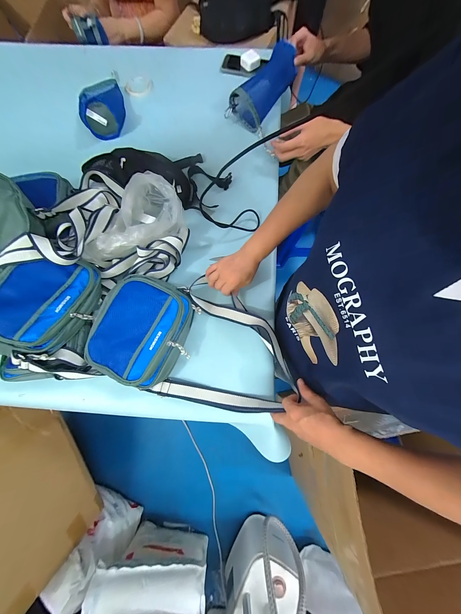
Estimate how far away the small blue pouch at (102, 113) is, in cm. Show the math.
Edge pixels: (104, 80), (104, 140)
True size ≈ 18.9 cm
Size in the image = 140 - 80 = 60 px
Focal length ≈ 210 px
Depth = focal length · true size / size in the image = 210 · 18.9 / 60 = 66.1 cm
